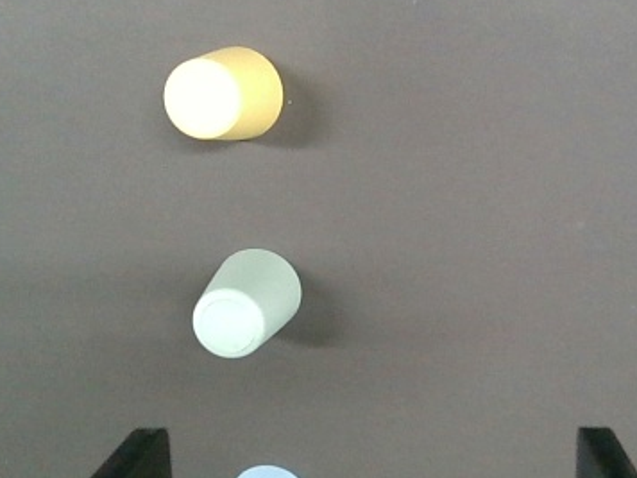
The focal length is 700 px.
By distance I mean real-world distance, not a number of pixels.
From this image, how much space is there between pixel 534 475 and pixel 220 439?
289 mm

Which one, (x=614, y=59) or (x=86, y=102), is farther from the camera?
(x=86, y=102)

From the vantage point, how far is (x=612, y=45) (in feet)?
1.677

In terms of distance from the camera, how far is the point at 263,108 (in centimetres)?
53.8

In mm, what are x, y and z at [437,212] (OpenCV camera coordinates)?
(99, -22, 571)

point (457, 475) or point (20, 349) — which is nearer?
point (457, 475)

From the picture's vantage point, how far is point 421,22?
21.03 inches

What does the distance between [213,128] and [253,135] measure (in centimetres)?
6.1

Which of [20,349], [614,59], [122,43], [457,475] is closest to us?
[614,59]

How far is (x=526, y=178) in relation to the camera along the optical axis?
0.550m

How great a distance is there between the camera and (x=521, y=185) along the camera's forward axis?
1.812 feet

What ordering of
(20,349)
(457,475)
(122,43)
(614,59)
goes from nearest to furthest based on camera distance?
(614,59)
(122,43)
(457,475)
(20,349)

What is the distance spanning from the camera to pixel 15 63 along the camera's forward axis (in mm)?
605

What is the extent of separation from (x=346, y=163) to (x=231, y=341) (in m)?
0.169

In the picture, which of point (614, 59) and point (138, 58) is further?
point (138, 58)

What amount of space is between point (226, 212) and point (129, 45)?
157 millimetres

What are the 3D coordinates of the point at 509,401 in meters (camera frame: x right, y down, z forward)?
(0.169, 0.144, 0.603)

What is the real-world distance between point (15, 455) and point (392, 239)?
423 mm

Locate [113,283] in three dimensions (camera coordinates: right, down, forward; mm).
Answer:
(-179, 39, 641)

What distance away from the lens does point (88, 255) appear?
63.8 centimetres

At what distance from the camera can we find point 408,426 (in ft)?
2.055

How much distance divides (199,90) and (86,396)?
0.335 meters

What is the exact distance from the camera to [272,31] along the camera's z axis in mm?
558
